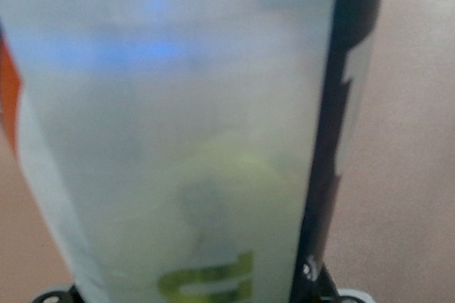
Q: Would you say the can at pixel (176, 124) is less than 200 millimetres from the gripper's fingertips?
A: yep
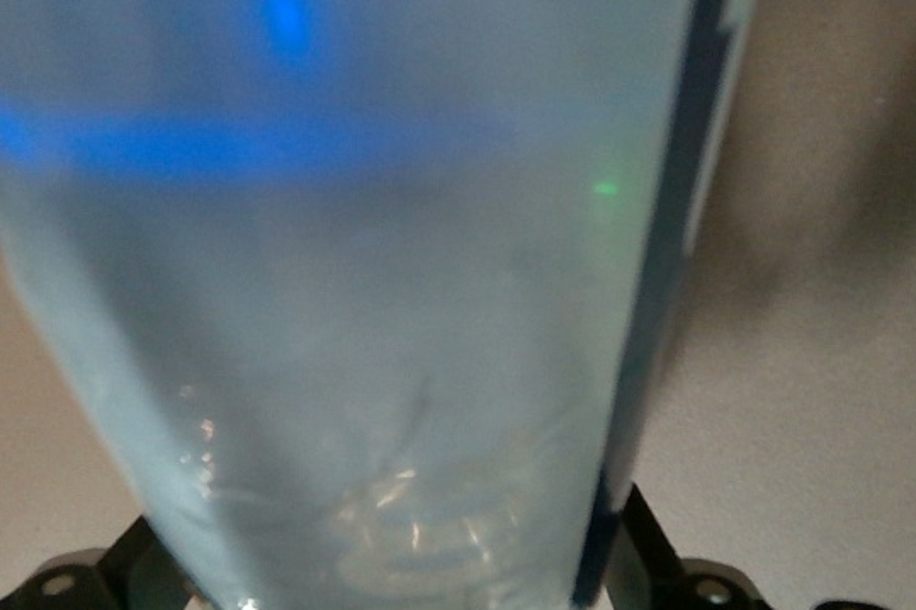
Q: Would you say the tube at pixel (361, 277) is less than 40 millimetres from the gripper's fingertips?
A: nope
